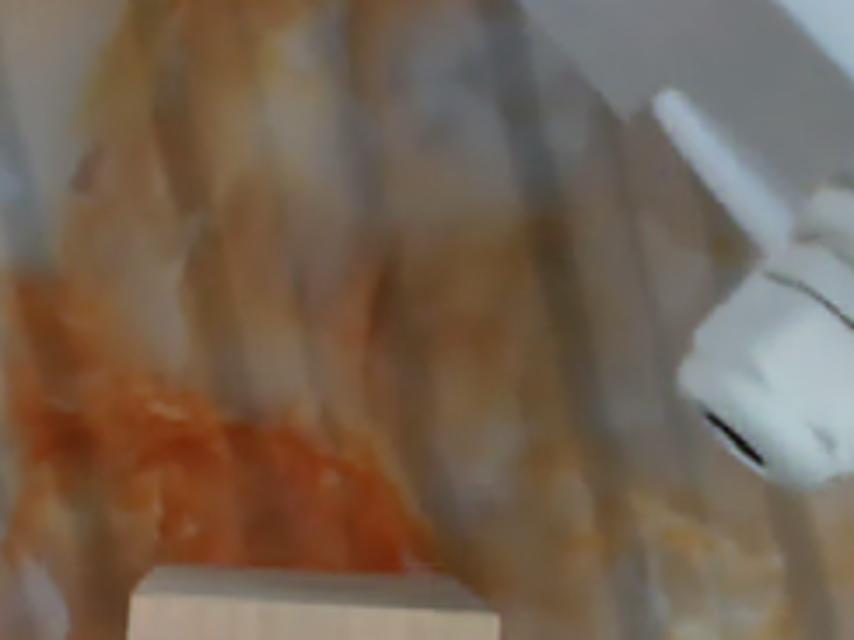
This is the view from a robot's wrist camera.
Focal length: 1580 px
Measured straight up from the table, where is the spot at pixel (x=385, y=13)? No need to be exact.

Relative to the table, the height of the spot at pixel (x=385, y=13) is 0 cm.

